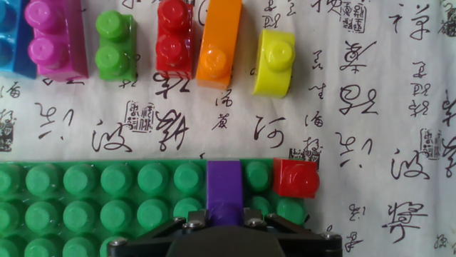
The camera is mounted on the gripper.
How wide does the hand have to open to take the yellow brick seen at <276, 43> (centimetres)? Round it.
It measures about 3 centimetres.
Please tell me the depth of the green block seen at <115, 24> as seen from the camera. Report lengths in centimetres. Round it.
29 centimetres.
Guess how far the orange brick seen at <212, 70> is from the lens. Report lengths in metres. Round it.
It's 0.28 metres away.
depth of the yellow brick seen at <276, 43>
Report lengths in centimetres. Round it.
I'd say 28 centimetres.
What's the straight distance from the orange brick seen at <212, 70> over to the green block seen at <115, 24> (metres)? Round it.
That's roughly 0.10 metres.
